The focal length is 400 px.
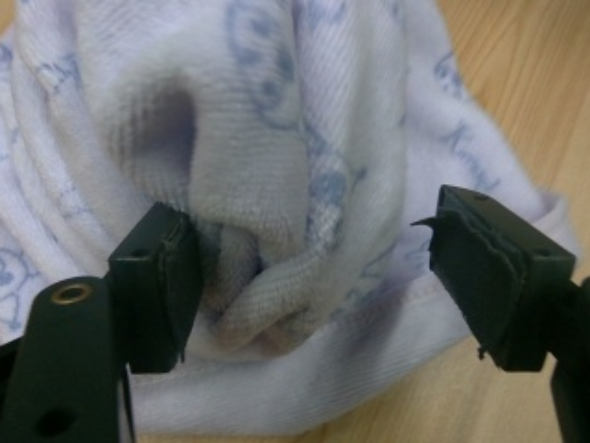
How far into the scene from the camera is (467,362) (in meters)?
0.130

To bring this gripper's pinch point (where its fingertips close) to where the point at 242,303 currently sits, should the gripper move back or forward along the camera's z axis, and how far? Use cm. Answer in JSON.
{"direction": "back", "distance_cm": 2.0}

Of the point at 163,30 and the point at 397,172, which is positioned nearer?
the point at 163,30

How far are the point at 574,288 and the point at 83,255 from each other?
0.115m

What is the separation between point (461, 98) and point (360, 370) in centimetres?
11.3

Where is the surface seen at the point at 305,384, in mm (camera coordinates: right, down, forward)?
(3, 47, 114)

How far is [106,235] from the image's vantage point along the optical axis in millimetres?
103

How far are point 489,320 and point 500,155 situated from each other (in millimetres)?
91

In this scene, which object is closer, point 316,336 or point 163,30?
point 163,30

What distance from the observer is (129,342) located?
74 mm

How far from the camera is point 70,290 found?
6.9cm

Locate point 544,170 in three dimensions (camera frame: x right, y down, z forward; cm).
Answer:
(9.8, -2.0, 15.7)

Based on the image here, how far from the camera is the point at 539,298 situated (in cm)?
7.0

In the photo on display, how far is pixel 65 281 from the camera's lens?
0.071 meters

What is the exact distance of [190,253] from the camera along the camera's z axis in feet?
0.282

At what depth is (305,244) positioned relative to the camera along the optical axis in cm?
8.5

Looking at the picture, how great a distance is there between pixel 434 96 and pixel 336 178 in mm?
96

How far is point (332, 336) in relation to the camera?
0.119 m

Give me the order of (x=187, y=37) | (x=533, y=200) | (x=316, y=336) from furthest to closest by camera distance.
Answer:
(x=533, y=200)
(x=316, y=336)
(x=187, y=37)

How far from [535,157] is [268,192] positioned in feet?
0.433

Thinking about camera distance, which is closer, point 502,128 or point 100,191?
point 100,191

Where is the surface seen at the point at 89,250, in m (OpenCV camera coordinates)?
(-0.056, 0.008, 0.108)

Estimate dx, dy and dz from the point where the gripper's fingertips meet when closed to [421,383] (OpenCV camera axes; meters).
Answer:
(0.031, 0.050, 0.017)

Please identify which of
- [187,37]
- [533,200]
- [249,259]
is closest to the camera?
[187,37]

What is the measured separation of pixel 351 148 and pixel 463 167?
0.271 feet

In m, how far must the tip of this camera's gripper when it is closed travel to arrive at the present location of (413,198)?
0.048

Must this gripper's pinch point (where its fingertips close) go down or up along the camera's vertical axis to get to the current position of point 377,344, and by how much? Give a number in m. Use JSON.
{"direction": "down", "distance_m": 0.035}
